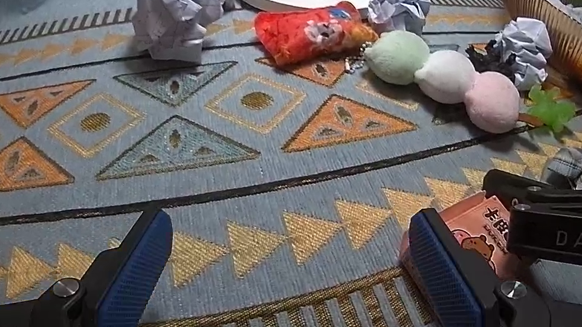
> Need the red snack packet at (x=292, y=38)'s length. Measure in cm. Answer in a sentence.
The span of the red snack packet at (x=292, y=38) along its longest direction is 7.4 cm.
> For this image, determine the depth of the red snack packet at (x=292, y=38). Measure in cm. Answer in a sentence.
The range from the camera to the red snack packet at (x=292, y=38) is 24.6 cm.
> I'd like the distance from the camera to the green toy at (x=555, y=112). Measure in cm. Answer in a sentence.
The depth of the green toy at (x=555, y=112) is 22.2 cm.
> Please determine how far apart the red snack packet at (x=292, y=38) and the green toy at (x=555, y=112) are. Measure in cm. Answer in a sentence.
Measured point to point, the red snack packet at (x=292, y=38) and the green toy at (x=555, y=112) are 20.1 cm apart.
